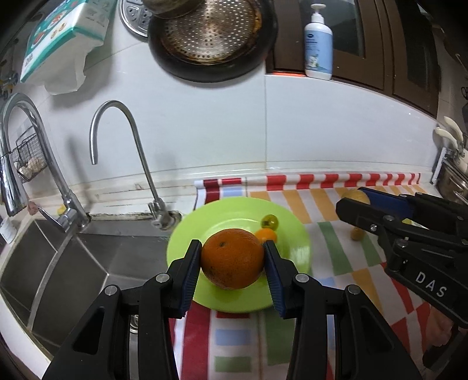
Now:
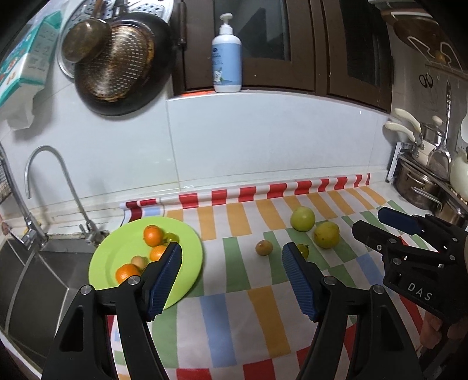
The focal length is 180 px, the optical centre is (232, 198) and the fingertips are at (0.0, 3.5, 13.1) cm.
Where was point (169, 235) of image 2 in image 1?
[271, 216]
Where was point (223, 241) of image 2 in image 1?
[319, 225]
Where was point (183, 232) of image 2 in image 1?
[281, 215]
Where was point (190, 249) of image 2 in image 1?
[294, 232]
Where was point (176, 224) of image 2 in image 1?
[271, 206]
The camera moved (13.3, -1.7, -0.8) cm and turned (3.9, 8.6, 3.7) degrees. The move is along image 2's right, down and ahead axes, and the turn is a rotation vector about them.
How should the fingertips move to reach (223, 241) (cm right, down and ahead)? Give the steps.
Same point in image 1: (319, 225)
Lens distortion: too large to triangulate
Depth by eye ≈ 32.6 cm
Right of the camera ≈ -1.5 cm
Down from the camera ≈ 7.9 cm
From the fingertips = (right, down, depth) − fingertips = (-1.5, 7.9, 32.6) − (0.0, 3.5, 13.1) = (-1.5, 4.4, 19.5) cm
Would closing now pinch that exact spot? no
